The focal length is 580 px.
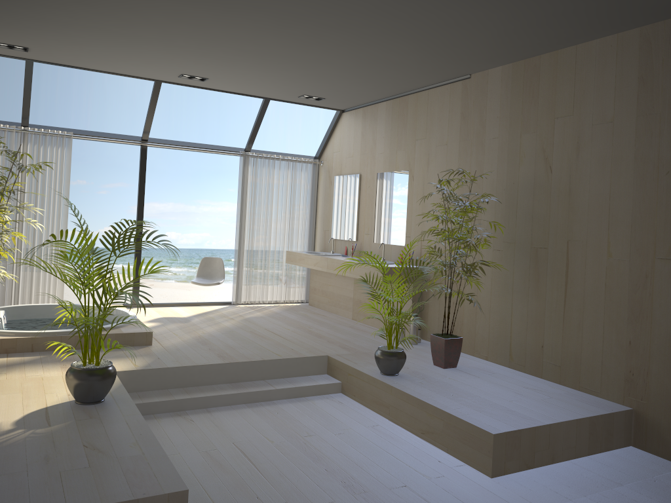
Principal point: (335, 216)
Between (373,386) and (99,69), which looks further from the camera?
(99,69)

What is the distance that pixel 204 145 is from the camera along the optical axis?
25.4 ft

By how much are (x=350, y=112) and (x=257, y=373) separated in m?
4.07

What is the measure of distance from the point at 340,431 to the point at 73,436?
70.6 inches

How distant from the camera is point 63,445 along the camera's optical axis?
297 centimetres

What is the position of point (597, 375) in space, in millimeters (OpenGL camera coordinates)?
(1983, -1204, -4394)

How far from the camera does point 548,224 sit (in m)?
4.86

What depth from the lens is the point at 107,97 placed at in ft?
54.9

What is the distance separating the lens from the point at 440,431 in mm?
3877

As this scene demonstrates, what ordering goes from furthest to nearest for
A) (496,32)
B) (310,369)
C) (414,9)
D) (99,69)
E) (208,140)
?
(208,140), (99,69), (310,369), (496,32), (414,9)

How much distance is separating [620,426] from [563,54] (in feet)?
9.57

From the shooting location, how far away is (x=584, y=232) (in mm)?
4553

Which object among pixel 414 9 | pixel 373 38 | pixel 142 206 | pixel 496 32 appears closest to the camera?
pixel 414 9

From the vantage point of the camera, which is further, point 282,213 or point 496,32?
point 282,213

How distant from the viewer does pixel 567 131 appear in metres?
4.74

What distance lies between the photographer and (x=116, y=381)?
4.12 metres

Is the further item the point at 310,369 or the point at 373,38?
the point at 310,369

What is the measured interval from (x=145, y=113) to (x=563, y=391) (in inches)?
604

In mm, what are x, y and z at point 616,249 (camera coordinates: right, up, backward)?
(2089, -246, -4307)

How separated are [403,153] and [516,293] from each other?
7.47ft

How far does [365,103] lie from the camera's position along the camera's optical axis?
7435 millimetres

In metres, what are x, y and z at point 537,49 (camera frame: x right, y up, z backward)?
(1.70, 1.41, -4.88)

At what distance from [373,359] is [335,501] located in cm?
215
